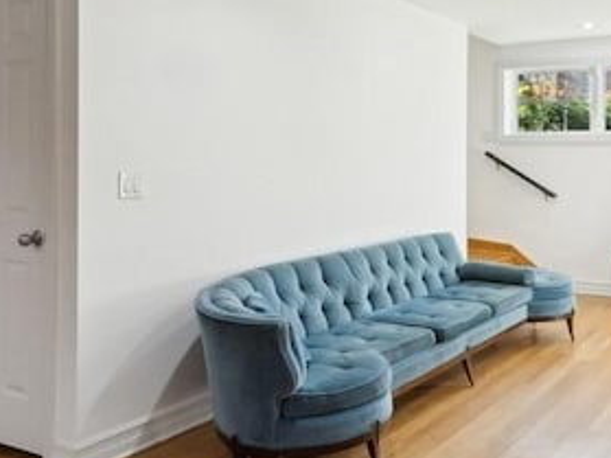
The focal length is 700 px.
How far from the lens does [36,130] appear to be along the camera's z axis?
10.7ft

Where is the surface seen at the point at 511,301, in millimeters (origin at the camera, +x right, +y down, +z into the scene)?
(1321, 465, 4357)

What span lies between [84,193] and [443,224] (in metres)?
3.04

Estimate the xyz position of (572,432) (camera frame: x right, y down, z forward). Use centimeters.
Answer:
(127, 97, 322)

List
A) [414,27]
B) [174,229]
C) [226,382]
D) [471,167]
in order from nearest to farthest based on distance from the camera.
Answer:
1. [226,382]
2. [174,229]
3. [414,27]
4. [471,167]

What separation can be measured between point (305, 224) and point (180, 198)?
895mm

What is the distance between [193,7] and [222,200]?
37.2 inches

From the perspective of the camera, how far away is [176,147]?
135 inches

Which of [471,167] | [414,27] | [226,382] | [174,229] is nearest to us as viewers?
[226,382]

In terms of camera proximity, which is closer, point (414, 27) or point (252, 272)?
point (252, 272)

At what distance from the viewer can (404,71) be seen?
4.87 metres

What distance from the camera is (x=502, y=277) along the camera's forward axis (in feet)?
15.4

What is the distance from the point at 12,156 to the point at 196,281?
966mm

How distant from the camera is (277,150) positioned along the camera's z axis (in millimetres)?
3919

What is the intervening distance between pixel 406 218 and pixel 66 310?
2505mm

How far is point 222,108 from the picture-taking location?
3614mm

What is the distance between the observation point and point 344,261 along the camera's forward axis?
402 cm

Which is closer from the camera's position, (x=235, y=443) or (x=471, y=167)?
(x=235, y=443)

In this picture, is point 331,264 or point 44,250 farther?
point 331,264

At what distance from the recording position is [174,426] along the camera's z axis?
3.55 meters

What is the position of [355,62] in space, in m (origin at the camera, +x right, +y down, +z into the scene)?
(0.33, -1.07, 4.43)

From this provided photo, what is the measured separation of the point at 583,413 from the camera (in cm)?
345

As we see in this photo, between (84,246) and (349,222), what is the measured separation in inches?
70.2
